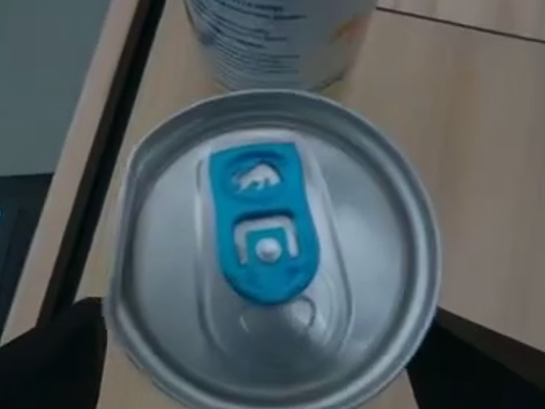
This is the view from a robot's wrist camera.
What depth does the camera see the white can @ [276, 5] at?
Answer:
The depth is 119 mm.
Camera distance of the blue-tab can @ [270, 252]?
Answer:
Around 77 mm.
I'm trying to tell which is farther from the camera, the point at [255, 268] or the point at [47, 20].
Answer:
The farther one is the point at [47, 20].
